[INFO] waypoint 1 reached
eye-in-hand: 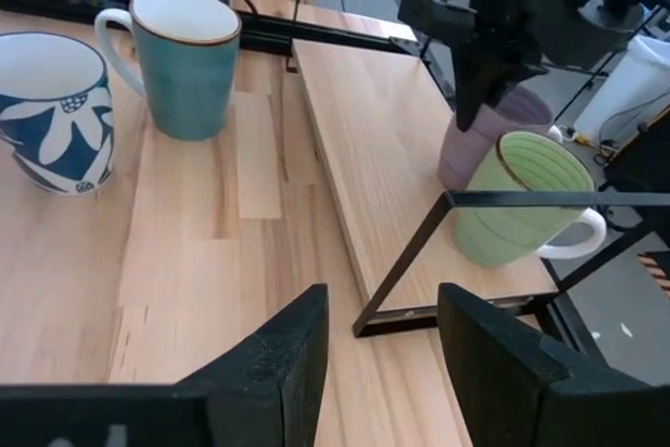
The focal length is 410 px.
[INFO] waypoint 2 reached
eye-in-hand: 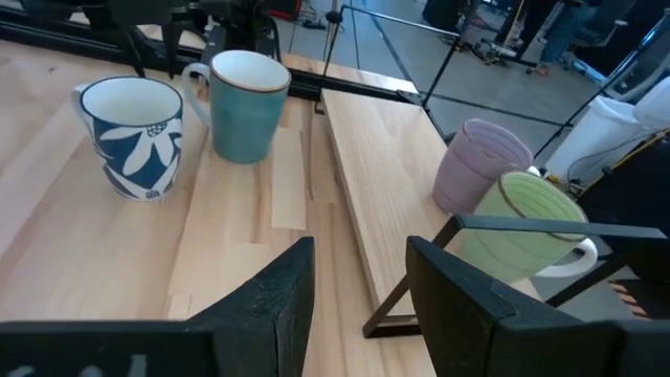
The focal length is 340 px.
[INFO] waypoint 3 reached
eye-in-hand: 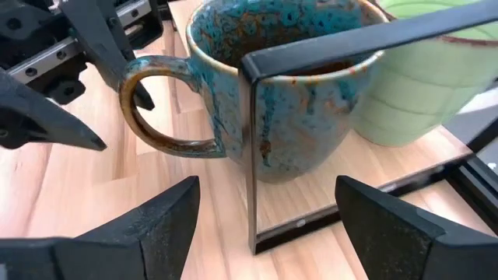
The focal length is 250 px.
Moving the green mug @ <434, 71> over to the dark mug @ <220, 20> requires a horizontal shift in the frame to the left.
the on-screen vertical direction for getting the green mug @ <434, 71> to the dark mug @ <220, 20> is up
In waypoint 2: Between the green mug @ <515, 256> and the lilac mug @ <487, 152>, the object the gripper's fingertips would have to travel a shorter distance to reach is the green mug.
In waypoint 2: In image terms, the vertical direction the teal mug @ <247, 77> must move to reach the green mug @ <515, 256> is down.
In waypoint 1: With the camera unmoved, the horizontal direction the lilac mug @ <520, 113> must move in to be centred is left.
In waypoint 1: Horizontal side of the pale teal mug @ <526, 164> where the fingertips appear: left
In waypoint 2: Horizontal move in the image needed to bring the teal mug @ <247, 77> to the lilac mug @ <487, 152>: right.
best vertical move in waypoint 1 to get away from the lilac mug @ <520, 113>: down
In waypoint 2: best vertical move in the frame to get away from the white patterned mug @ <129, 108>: down
